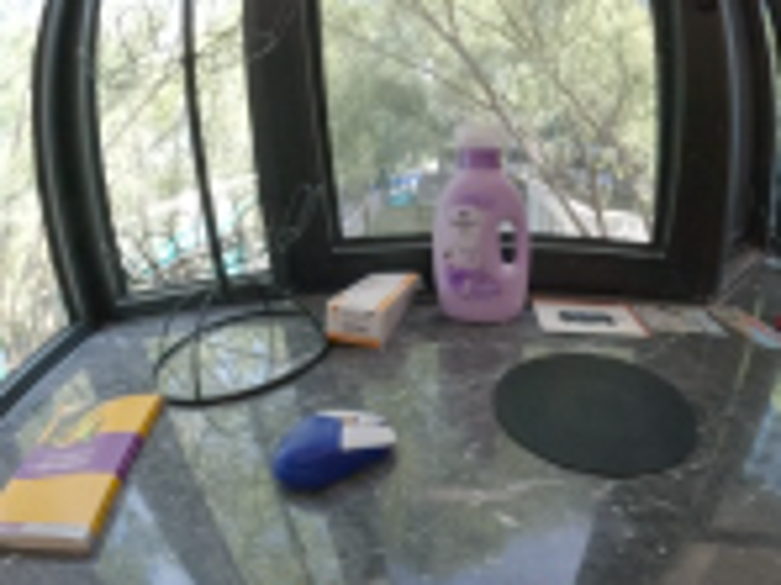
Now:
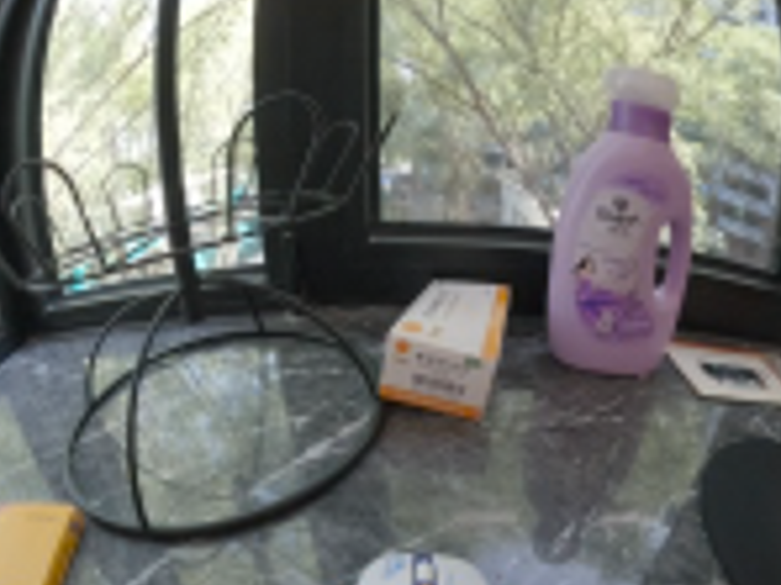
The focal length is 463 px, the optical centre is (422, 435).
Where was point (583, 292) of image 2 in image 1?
[450, 271]
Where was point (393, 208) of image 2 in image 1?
[351, 228]
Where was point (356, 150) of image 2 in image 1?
[311, 201]
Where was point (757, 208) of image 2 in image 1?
[629, 193]
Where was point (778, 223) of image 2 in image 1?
[652, 202]
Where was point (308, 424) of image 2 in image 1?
[288, 355]
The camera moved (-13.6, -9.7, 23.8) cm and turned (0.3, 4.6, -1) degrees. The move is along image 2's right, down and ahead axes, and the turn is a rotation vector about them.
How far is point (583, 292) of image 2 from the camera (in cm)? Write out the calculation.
In image 1: (450, 271)
Lens distortion: too large to triangulate
Estimated depth: about 34.6 cm
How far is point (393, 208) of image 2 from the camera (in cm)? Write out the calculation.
In image 1: (351, 228)
Lens distortion: too large to triangulate
Estimated depth: about 45.3 cm
